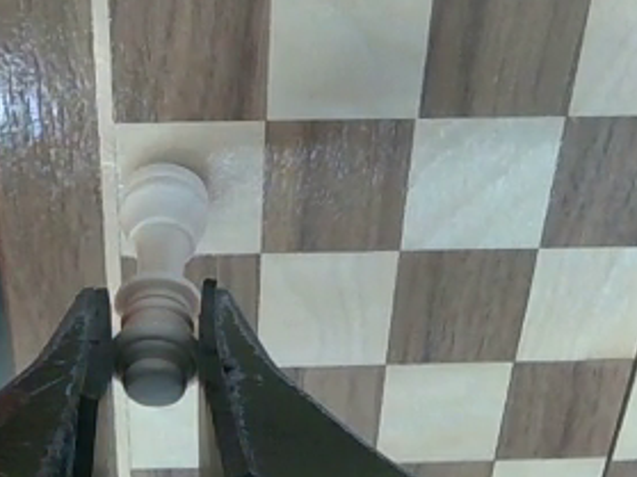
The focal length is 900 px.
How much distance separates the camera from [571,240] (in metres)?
0.200

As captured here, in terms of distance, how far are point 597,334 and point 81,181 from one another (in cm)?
12.1

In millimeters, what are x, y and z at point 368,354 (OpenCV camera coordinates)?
(11, 26, 209)

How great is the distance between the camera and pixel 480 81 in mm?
177

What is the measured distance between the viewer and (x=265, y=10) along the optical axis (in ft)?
0.535

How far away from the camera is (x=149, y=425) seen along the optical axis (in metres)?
0.211

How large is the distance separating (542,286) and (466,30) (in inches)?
2.49

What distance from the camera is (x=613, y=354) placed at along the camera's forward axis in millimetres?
219

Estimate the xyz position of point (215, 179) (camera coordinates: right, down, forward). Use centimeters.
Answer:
(-2.1, -1.2, 18.0)

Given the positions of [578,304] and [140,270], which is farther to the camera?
[578,304]

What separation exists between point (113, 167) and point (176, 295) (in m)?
0.045

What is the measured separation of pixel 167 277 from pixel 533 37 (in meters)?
0.084

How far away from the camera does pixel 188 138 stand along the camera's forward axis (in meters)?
0.174

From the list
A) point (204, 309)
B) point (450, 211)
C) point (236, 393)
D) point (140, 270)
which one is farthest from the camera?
point (450, 211)

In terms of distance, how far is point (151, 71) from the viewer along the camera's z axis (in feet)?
0.544

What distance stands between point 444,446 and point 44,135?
4.83 inches

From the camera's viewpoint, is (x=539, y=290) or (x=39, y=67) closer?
(x=39, y=67)

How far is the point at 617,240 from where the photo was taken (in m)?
0.202

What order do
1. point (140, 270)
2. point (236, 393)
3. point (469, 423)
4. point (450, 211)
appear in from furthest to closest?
point (469, 423) > point (450, 211) > point (140, 270) > point (236, 393)

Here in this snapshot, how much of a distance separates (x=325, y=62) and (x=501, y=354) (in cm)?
8.4

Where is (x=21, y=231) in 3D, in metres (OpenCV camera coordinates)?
(-0.061, -0.001, 0.180)

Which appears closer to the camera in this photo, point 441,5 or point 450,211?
point 441,5

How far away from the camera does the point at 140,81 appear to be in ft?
0.546
